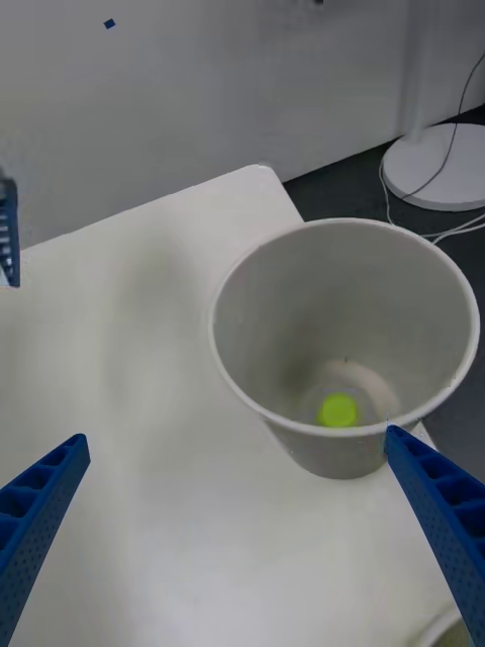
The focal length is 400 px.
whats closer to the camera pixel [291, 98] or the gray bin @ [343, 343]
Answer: gray bin @ [343, 343]
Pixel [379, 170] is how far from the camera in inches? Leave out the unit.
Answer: 73.7
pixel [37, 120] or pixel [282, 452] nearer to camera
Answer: pixel [282, 452]
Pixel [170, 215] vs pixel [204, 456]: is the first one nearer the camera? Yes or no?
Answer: no
